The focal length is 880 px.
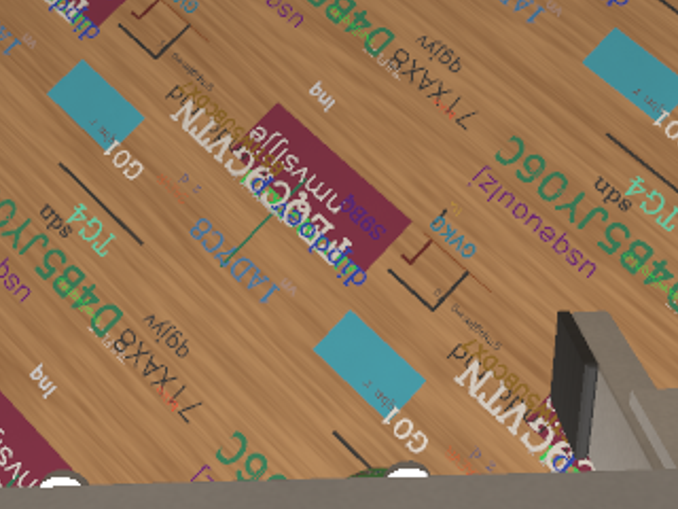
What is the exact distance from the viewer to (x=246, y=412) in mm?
415

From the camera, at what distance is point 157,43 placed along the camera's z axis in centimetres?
45.9

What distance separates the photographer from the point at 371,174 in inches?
17.01

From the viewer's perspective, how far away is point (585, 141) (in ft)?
1.391

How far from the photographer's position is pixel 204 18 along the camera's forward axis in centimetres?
45.9

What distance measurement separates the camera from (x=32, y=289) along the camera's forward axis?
43.9 centimetres

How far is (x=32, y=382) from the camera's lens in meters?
0.429

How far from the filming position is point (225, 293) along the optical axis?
1.404 feet
